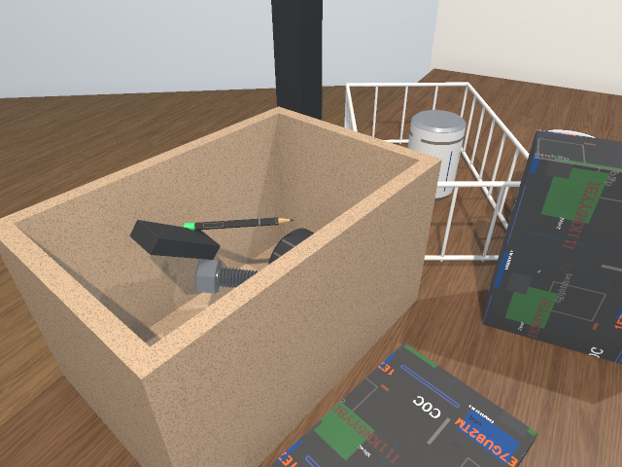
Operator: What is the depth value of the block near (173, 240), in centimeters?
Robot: 37.5 cm
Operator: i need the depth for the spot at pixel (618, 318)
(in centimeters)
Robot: 40.4 cm
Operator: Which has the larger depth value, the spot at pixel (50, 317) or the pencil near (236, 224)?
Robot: the pencil near (236, 224)
